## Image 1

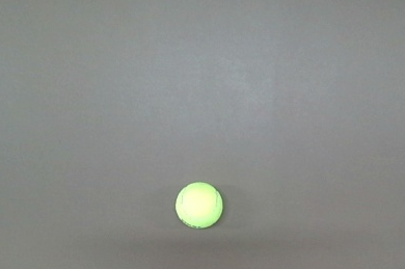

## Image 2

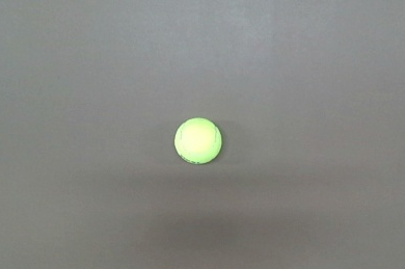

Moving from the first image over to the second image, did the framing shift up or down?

Down.

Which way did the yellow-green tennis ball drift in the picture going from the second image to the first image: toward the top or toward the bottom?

Toward the bottom.

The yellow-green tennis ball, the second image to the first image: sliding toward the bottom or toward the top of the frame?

Toward the bottom.

